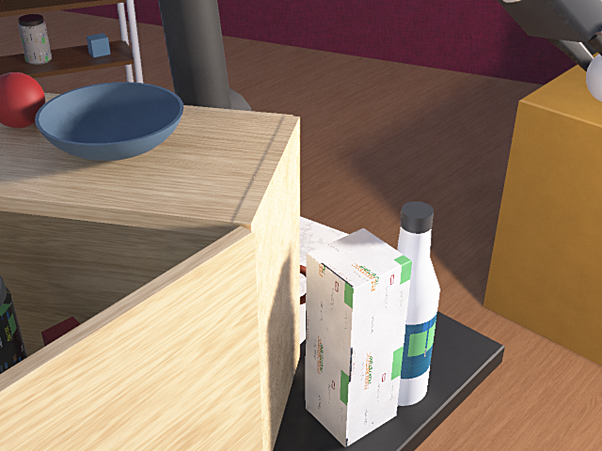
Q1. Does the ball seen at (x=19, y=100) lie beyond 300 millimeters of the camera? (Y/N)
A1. Y.

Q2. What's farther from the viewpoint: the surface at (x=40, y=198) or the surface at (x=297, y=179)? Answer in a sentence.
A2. Between the surface at (x=40, y=198) and the surface at (x=297, y=179), the object deeper in the scene is the surface at (x=297, y=179).

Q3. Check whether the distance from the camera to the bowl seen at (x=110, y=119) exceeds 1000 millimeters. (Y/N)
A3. N.

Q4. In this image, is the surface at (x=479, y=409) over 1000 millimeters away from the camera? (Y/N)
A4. Y.

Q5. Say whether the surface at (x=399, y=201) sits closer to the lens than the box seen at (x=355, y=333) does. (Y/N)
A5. N.

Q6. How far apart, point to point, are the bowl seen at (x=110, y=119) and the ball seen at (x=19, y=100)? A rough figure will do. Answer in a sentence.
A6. The 3D distance between the bowl seen at (x=110, y=119) and the ball seen at (x=19, y=100) comes to 79 millimeters.

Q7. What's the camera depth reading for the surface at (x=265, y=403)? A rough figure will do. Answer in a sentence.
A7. From where the picture was taken, the surface at (x=265, y=403) is about 708 millimeters away.

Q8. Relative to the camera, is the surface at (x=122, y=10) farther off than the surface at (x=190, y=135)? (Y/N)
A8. Y.

